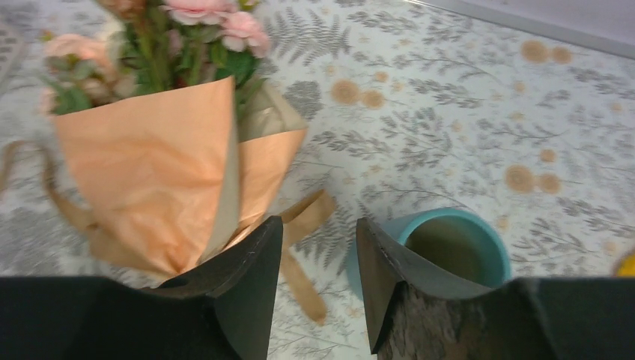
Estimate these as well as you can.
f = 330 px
Q: Are my fingertips within 6 inches of the flower near (243, 34)? Answer yes or no.
A: No
